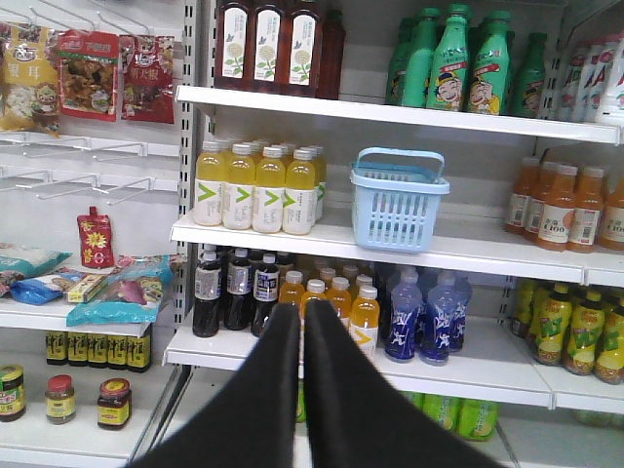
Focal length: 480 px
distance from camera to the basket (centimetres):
96.7
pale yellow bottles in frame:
Yes.
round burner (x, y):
Not in frame.
